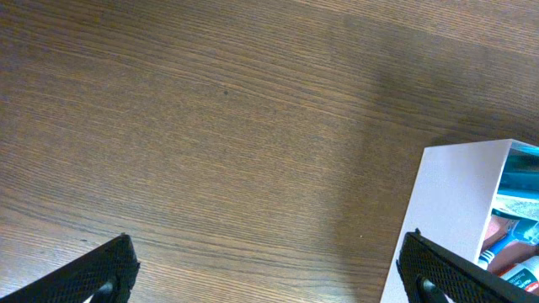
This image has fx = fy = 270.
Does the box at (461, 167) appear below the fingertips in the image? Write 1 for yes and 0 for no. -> 0
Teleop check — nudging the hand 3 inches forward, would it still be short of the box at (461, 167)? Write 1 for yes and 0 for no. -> 1
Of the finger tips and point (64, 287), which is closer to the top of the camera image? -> the finger tips
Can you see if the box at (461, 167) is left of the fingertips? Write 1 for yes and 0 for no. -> 0
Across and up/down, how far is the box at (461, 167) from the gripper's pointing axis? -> right by 5.8 inches and down by 1.2 inches
